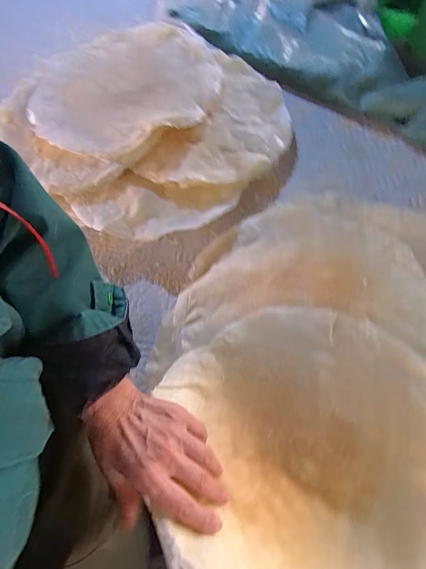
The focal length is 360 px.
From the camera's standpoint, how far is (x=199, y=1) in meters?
0.954

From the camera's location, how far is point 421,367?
1.417 feet

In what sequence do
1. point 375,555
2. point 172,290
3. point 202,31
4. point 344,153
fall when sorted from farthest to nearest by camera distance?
point 202,31
point 344,153
point 172,290
point 375,555

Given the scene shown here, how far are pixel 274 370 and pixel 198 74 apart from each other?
0.578 meters

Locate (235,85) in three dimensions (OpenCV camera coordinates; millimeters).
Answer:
(48, -423, 742)

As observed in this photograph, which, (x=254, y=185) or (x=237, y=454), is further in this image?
(x=254, y=185)

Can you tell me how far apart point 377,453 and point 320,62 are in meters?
0.779

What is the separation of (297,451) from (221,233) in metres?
0.360

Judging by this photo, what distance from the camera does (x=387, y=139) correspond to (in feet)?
2.199

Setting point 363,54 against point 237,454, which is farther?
point 363,54

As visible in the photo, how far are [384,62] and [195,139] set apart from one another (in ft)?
1.373

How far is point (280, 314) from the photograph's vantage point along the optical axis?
0.498m

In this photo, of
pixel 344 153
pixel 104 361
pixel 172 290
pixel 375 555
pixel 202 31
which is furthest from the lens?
pixel 202 31

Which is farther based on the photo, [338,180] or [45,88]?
[45,88]

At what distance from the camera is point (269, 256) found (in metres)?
0.582

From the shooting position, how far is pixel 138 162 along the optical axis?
0.616 metres

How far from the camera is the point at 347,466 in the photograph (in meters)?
0.410

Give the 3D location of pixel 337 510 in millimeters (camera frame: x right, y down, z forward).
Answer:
(136, 247, 399)

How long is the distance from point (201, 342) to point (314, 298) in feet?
0.564

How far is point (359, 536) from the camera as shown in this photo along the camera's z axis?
15.21 inches

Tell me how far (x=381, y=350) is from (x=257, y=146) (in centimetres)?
42.3

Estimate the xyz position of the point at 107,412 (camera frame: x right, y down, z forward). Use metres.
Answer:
(-0.099, 0.120, 0.341)

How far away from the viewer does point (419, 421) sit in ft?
1.329
